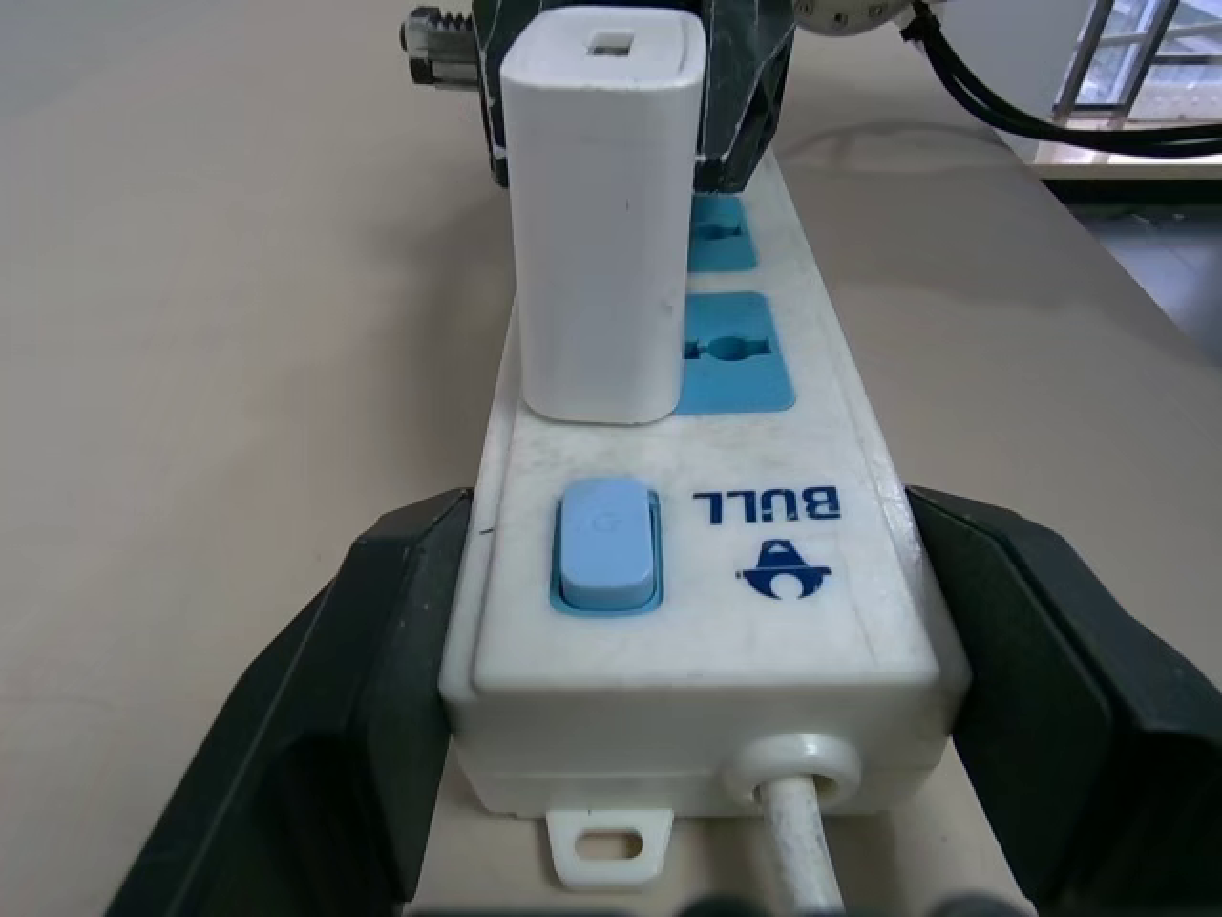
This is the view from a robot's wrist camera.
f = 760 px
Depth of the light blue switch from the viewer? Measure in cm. 8.5
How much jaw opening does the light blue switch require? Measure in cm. 1.1
